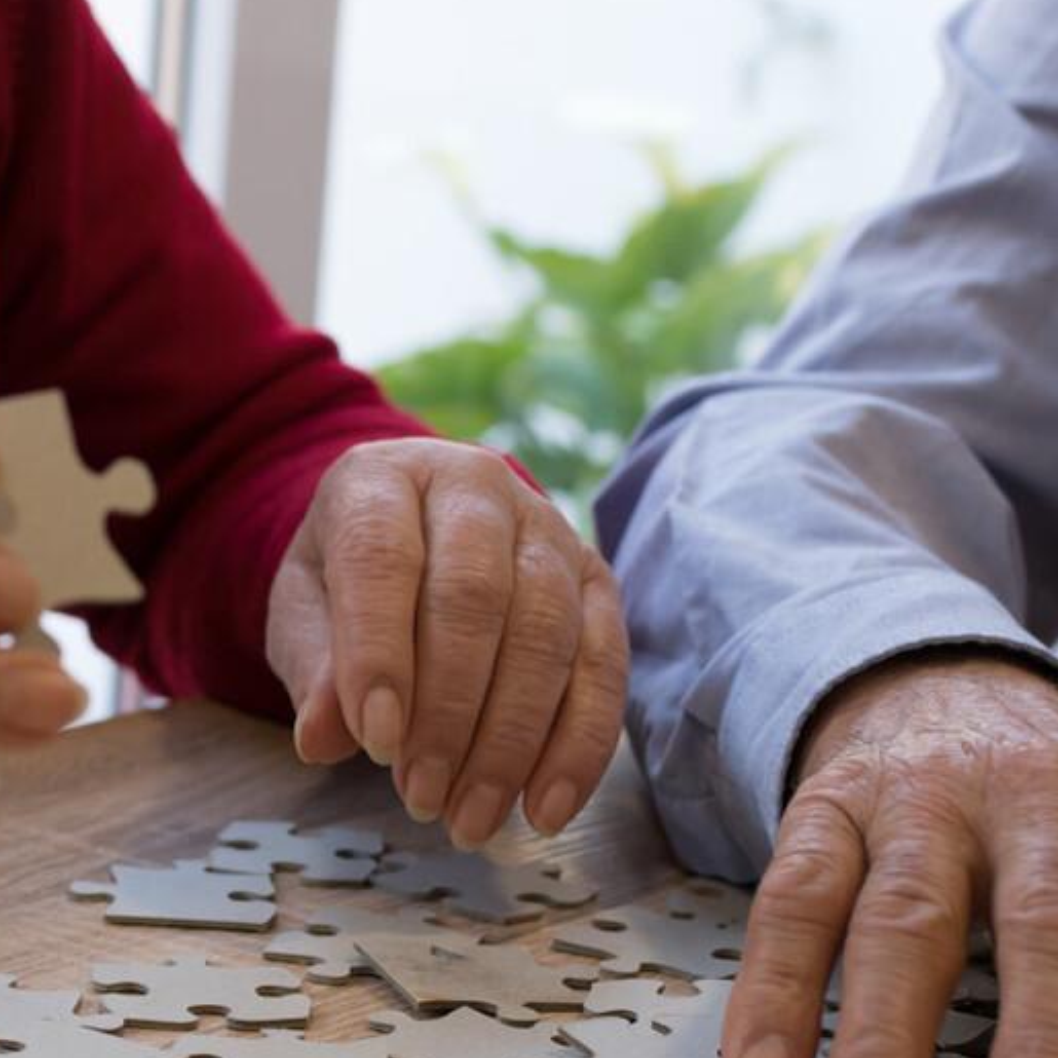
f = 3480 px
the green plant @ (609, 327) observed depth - 172.9 centimeters
